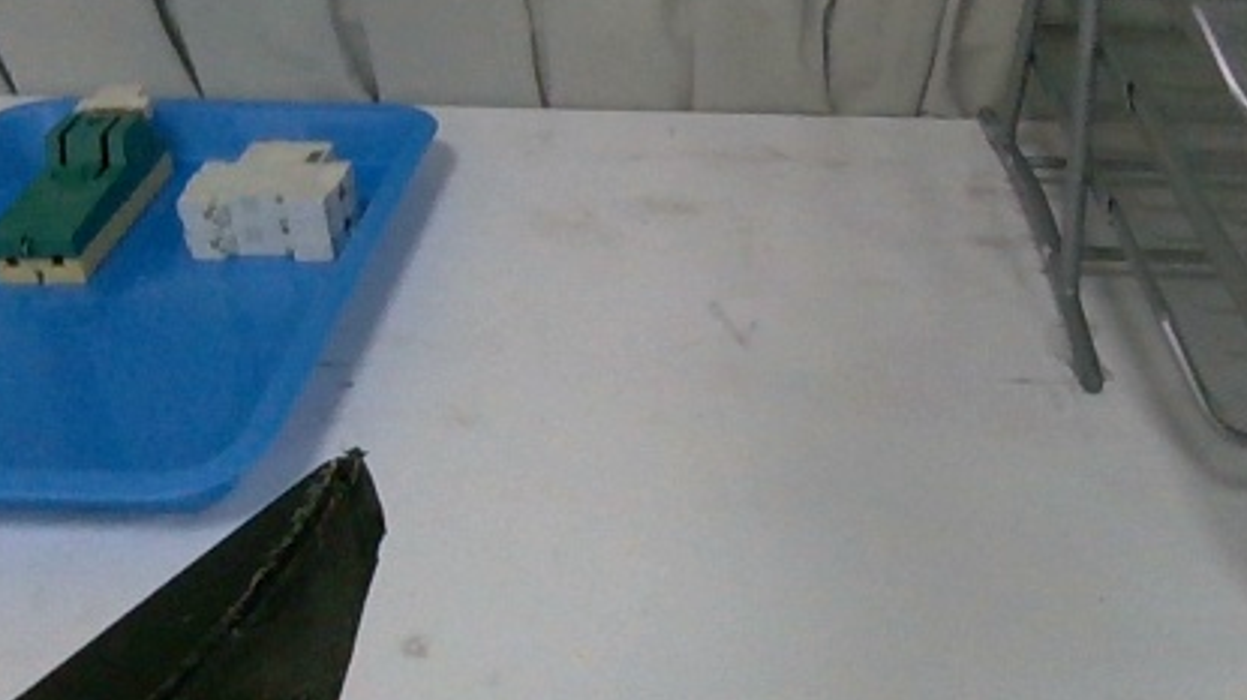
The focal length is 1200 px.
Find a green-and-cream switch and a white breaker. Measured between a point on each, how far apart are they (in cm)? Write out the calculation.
Green-and-cream switch: pixel (76, 187), depth ≈ 61.5 cm
White breaker: pixel (265, 202), depth ≈ 59.6 cm
Offset in the image plane ≈ 10.7 cm
Depth offset = 61.5 - 59.6 = 1.9 cm
Distance = √(offset in the image plane² + depth offset²) = √(10.7² + 1.9²) = 10.9 cm
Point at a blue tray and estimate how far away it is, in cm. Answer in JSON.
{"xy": [64, 307], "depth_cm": 57.1}
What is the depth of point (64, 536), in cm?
44.9
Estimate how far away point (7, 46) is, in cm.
73.3
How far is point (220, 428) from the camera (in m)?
0.501
